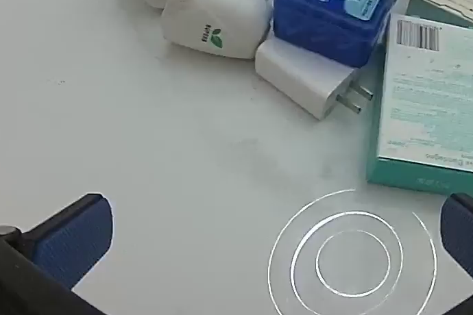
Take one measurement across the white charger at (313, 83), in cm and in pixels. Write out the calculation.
Actual size ~ 5.9 cm
Opposite edges: (255, 58), (352, 100)
Size in pixels = sqrt((352 - 255)**2 + (100 - 58)**2) = 106 px
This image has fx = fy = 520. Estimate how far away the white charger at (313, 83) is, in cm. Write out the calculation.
Distance from the camera = focal length * actual size / size in pixels = 520 * 5.9 / 106 = 28.9 cm
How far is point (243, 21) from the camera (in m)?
0.28
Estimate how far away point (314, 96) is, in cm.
27.5
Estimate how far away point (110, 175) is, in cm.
26.5
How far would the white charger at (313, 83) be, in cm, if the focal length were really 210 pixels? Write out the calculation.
Distance from the camera = focal length * actual size / size in pixels = 210 * 5.9 / 106 = 11.7 cm
